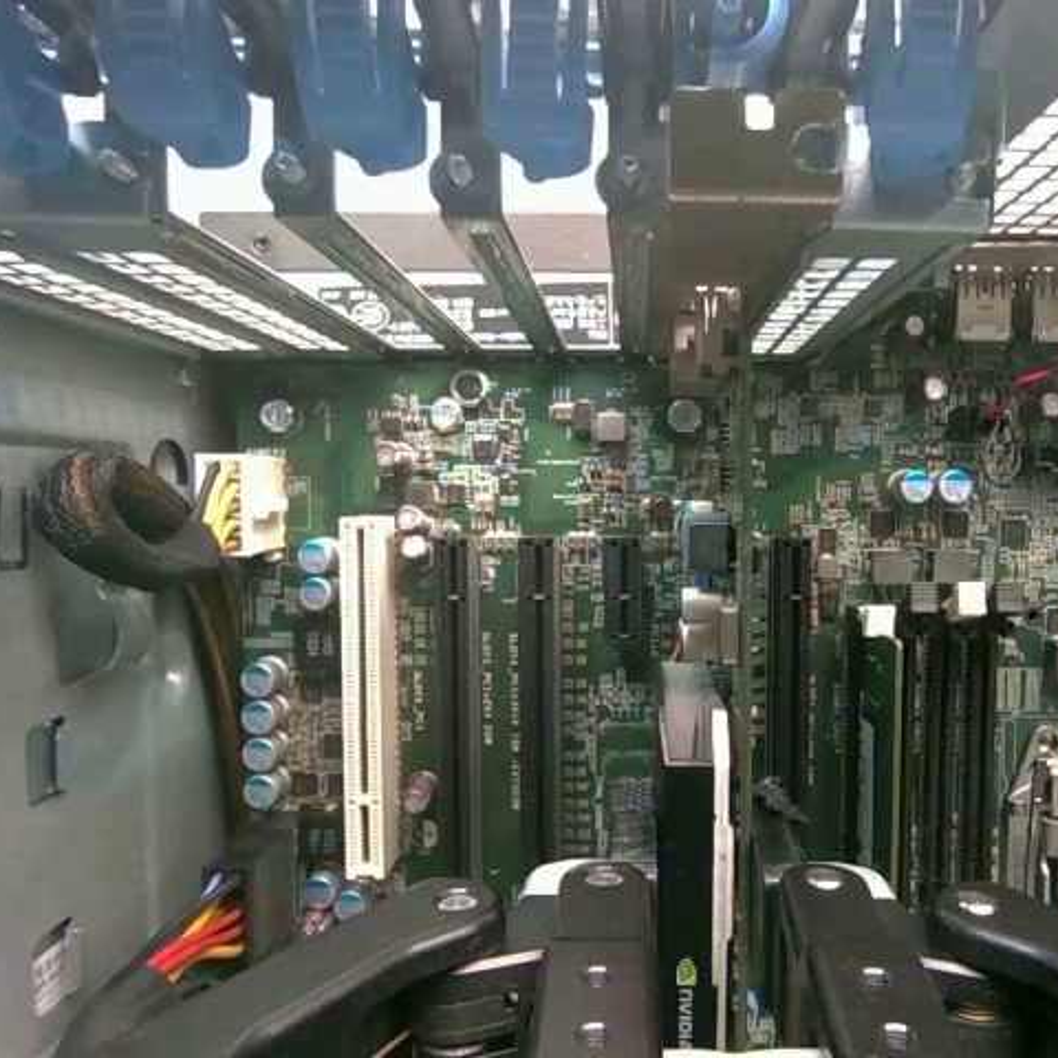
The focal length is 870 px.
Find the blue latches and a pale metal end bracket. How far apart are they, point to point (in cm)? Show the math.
Blue latches: at (505, 91), depth ~ 9.2 cm
Pale metal end bracket: at (726, 197), depth ~ 10.2 cm
Gap across the image ~ 2.5 cm
Depth gap = 10.2 - 9.2 = 1.0 cm
Straight-line distance = sqrt(gap across the image**2 + depth gap**2) = sqrt(2.5**2 + 1.0**2) = 2.7 cm
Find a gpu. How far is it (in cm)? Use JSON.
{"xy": [697, 781], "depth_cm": 12.3}
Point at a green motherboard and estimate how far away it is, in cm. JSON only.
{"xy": [547, 486], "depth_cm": 21.5}
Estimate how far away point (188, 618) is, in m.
0.205
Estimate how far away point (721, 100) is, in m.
0.100
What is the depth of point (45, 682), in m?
0.156
